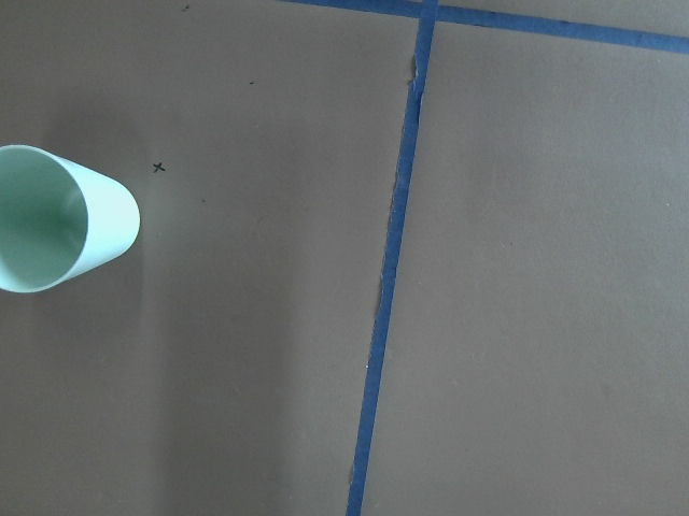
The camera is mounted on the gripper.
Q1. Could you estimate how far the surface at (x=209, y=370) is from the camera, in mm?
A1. About 346 millimetres

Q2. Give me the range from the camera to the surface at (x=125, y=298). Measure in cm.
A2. About 34 centimetres

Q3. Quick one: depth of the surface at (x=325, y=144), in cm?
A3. About 33 centimetres

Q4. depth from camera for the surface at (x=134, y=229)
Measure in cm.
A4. About 33 centimetres

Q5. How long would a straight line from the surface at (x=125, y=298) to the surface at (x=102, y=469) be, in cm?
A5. About 12 centimetres

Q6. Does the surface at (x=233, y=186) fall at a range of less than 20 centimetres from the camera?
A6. No

